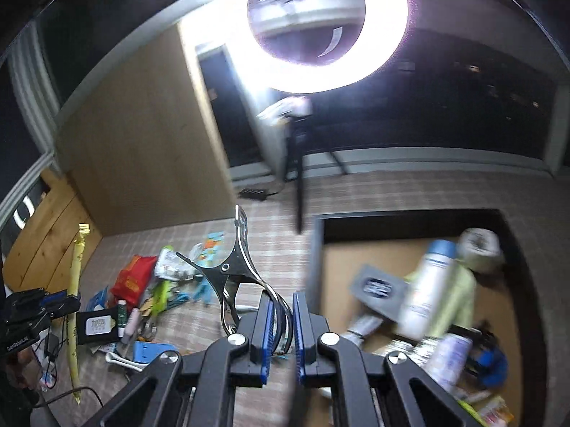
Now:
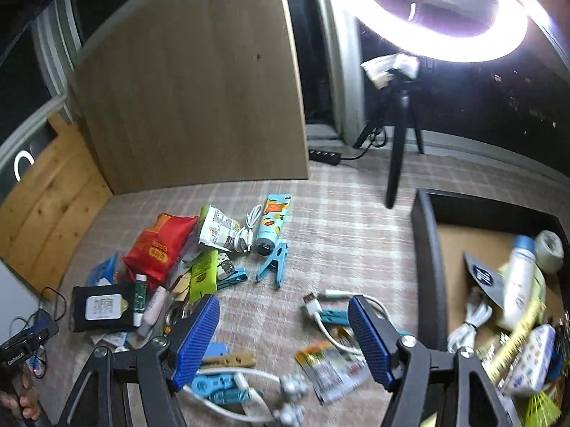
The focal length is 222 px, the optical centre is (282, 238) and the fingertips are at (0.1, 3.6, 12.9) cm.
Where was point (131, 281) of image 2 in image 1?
[116, 305]
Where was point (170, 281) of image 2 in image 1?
[140, 303]
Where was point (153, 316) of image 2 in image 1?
[131, 329]
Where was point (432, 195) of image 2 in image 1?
[327, 219]
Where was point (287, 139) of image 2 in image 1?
[215, 187]
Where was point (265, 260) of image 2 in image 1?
[199, 285]
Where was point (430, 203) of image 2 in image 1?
[321, 228]
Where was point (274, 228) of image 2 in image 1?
[207, 261]
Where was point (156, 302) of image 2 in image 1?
[132, 319]
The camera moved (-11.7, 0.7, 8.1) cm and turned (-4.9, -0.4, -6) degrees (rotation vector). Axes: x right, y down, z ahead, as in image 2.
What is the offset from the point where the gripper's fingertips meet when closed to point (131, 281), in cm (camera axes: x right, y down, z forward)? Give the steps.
Match in image 1: (116, 305)
Lens distortion: too large to triangulate
Estimated depth ≈ 26.9 cm
Right of the camera ≈ -22.4 cm
Down from the camera ≈ 6.3 cm
Offset = (right, down, depth) − fingertips = (-22.4, 6.3, 26.9) − (0.1, 3.6, 12.9) = (-22.5, 2.7, 14.0) cm
Between the fingers? no
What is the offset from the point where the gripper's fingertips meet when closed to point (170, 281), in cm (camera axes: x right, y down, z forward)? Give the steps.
Match in image 1: (140, 303)
Lens distortion: too large to triangulate
Estimated depth ≈ 24.7 cm
Right of the camera ≈ -13.9 cm
Down from the camera ≈ 5.3 cm
Offset = (right, down, depth) − fingertips = (-13.9, 5.3, 24.7) − (0.1, 3.6, 12.9) = (-14.0, 1.7, 11.8) cm
Between the fingers? no
